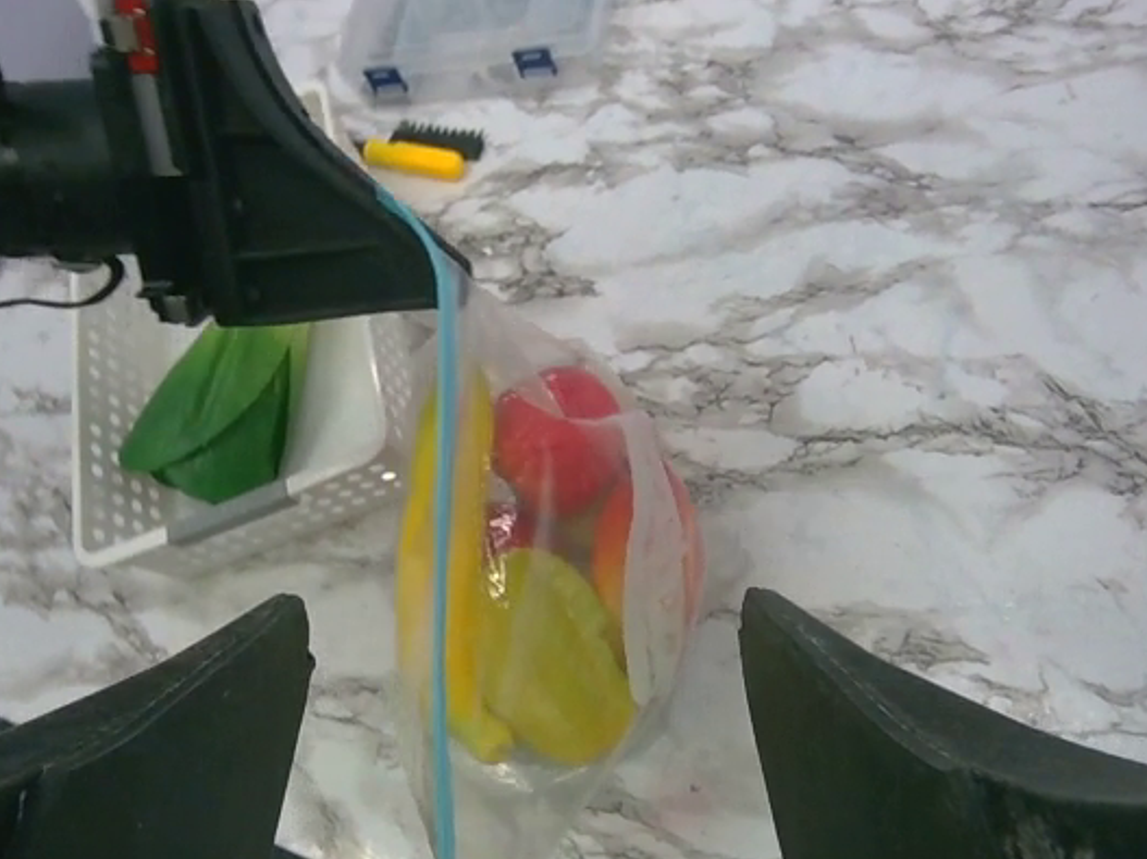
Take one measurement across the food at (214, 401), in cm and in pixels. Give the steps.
Real size ≈ 8.8 cm
Endpoints: (159, 386), (291, 423)
Size in pixels = √((291 - 159)² + (423 - 386)²) = 137 px
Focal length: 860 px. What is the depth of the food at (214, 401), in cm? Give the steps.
Distance from the camera = focal length × real size / size in pixels = 860 × 8.8 / 137 = 55.2 cm
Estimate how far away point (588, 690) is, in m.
0.34
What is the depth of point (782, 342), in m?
0.50
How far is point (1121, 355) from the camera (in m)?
0.44
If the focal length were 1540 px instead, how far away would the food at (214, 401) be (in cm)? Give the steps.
Distance from the camera = focal length × real size / size in pixels = 1540 × 8.8 / 137 = 98.9 cm
